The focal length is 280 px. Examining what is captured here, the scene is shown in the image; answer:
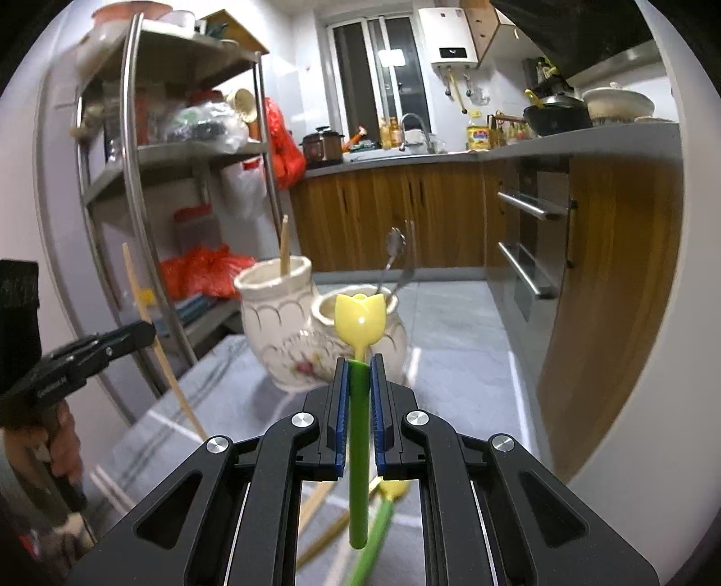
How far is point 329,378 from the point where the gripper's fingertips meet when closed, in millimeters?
144

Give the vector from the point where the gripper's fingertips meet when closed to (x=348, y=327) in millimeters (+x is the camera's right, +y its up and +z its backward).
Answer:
(-8, 22, -11)

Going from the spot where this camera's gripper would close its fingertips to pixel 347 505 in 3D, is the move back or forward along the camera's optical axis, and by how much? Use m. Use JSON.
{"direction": "forward", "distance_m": 0.037}

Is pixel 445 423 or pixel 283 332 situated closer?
pixel 445 423

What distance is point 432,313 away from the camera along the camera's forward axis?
4.613 feet

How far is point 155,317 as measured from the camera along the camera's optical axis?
52.1cm

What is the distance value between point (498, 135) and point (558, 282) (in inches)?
57.41

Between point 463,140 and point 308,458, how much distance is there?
218.0 cm

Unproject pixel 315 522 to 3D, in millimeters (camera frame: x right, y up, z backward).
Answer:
(-34, -165, -154)

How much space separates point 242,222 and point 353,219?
0.694m

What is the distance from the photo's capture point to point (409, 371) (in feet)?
0.991

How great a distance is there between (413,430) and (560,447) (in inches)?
25.64

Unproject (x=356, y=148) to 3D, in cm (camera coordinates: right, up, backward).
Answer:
(-3.6, 120.7, -200.6)

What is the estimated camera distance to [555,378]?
1.796 feet

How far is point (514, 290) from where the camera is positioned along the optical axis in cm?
97.0

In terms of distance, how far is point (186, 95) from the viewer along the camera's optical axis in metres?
0.733

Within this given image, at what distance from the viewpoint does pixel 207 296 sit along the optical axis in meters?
0.641

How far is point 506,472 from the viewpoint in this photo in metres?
0.053

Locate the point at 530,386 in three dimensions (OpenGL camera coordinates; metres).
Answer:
(0.539, -0.282, -0.733)

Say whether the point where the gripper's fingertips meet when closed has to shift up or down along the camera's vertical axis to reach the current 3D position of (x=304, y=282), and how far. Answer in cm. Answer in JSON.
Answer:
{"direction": "up", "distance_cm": 5.2}

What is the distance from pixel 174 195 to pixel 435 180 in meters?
1.320

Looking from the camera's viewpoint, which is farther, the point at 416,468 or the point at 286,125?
the point at 286,125

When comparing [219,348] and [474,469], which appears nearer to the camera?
[474,469]

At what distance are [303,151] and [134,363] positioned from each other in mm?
1578

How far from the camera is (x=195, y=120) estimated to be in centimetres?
48.6

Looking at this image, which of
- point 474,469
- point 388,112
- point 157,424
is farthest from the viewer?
point 388,112

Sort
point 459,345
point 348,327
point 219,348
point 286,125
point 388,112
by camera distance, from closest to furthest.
point 348,327 → point 219,348 → point 459,345 → point 286,125 → point 388,112
